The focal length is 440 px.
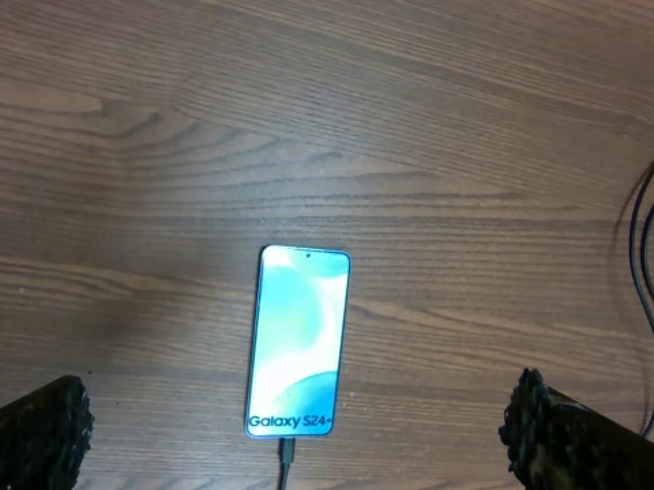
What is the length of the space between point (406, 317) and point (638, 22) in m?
0.382

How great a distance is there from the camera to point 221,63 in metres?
0.338

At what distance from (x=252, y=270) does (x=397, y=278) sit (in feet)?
0.421

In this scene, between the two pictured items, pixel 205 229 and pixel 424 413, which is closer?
pixel 205 229

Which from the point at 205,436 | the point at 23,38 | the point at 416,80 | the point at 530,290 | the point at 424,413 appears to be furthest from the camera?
the point at 530,290

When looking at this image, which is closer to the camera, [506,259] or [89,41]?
[89,41]

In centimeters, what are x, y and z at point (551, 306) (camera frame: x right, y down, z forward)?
(22.2, 6.2, 44.9)

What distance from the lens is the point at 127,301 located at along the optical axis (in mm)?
328

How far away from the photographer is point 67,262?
1.030 feet

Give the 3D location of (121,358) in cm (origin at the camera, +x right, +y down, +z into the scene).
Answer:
(-15.7, 8.7, 33.0)

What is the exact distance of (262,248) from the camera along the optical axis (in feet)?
1.169

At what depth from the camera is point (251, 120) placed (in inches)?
13.67

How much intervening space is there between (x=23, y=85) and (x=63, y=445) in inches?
12.11

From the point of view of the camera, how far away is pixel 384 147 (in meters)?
0.383

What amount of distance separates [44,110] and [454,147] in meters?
0.330

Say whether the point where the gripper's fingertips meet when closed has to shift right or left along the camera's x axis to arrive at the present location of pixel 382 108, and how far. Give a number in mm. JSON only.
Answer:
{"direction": "right", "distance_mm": 52}

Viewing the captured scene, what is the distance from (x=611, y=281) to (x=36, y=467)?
1.720ft

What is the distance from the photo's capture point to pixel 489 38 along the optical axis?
0.407m

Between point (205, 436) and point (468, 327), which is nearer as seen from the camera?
point (205, 436)

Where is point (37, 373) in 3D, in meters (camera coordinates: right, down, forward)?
(-0.213, 0.095, 0.313)

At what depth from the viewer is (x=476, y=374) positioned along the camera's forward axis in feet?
1.403

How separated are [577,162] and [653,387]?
0.269 meters

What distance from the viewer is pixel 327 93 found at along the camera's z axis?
365 millimetres

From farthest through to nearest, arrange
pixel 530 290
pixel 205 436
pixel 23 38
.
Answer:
pixel 530 290 > pixel 205 436 > pixel 23 38

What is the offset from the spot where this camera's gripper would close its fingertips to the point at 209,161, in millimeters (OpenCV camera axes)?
(-86, -99, 244)

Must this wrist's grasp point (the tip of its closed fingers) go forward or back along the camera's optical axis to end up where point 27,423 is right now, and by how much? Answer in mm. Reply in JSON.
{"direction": "back", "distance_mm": 22}

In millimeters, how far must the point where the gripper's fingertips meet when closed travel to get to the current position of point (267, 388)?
280
